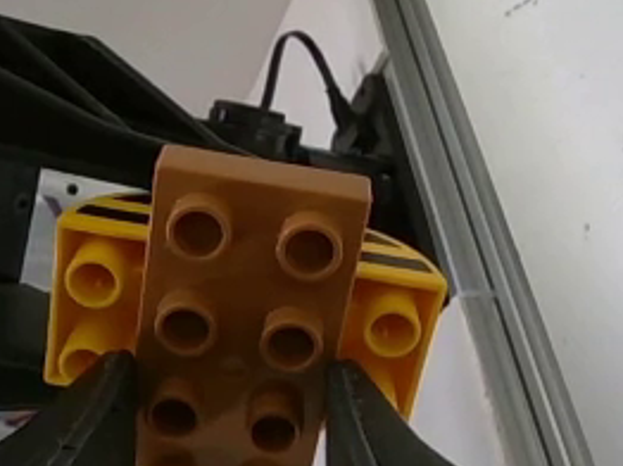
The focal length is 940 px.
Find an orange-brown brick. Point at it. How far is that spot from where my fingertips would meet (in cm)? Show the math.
Where the fingertips would meet: at (231, 372), depth ≈ 14.9 cm
Orange-brown brick: at (255, 241), depth ≈ 13.7 cm
Forward = object depth - fingertip depth = 13.7 - 14.9 = -1.2 cm
Right of the fingertips ≈ 0.4 cm
Down from the fingertips ≈ -2.1 cm
Straight-line distance = √(forward² + right² + down²) = √((-1.2)² + 0.4² + (-2.1)²) = 2.5 cm
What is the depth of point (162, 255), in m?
0.14
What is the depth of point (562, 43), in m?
0.45
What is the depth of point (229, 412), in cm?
14.7
